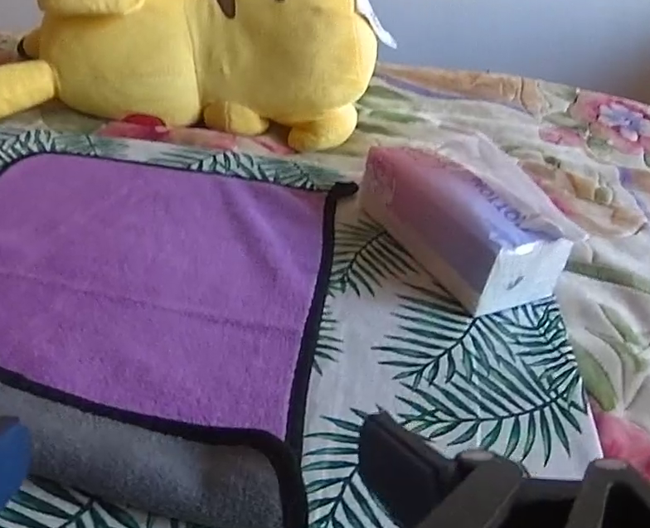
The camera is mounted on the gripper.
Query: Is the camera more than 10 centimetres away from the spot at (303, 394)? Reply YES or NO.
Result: YES.
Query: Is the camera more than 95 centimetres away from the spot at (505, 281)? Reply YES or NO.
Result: NO.
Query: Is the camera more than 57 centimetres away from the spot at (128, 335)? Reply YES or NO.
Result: NO.
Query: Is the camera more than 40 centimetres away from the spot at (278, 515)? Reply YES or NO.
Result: NO.
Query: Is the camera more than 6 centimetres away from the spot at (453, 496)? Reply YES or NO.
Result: YES.
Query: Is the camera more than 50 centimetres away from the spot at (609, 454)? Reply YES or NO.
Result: NO.
